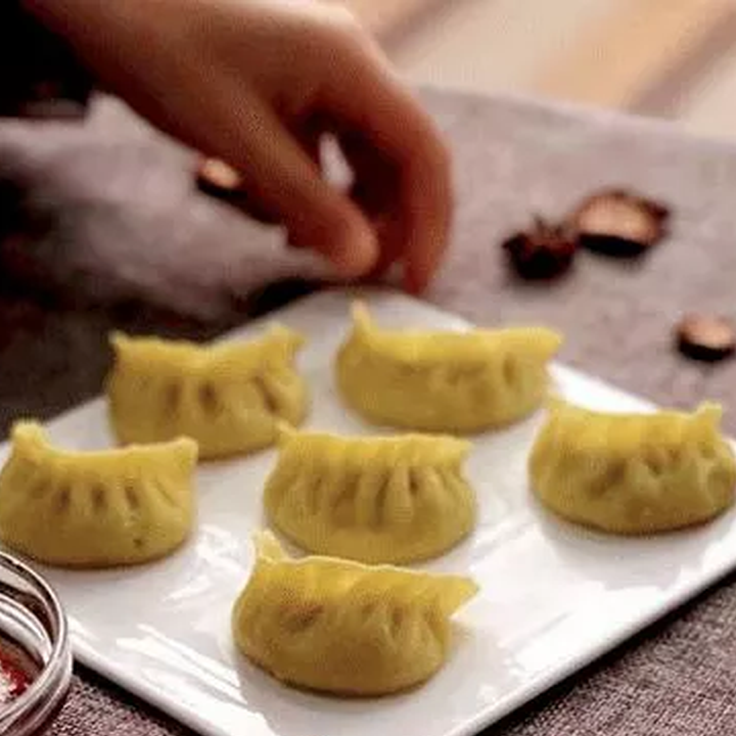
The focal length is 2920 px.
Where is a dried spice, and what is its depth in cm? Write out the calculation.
Location: (620, 223)
Endpoints: (571, 221), (665, 223)
Span in the image = √((665 - 571)² + (223 - 221)²) = 94 px
True span ≈ 3.5 cm
Depth = focal length × true span / span in the image = 2920 × 3.5 / 94 = 108.7 cm
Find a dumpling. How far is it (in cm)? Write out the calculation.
Location: (344, 622)
Endpoints: (234, 612), (448, 632)
Span in the image = √((448 - 234)² + (632 - 612)²) = 215 px
True span ≈ 6.2 cm
Depth = focal length × true span / span in the image = 2920 × 6.2 / 215 = 84.2 cm
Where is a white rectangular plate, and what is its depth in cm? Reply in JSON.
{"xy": [503, 555], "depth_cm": 90.5}
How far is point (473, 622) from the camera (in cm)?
87.0
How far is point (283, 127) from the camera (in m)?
1.031
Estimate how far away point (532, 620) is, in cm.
87.2
